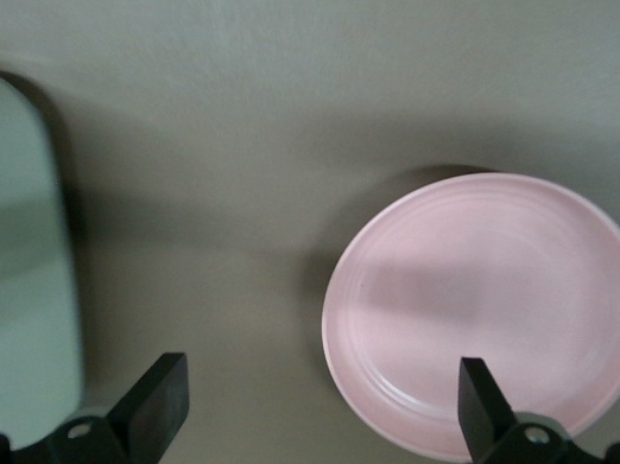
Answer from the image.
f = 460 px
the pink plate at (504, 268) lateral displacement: 10.7 centimeters right
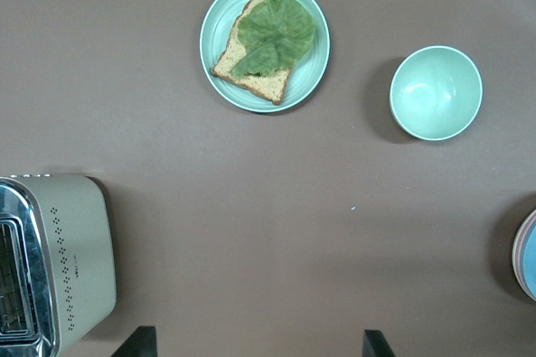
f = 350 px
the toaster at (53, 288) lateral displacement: 28.0 centimeters left
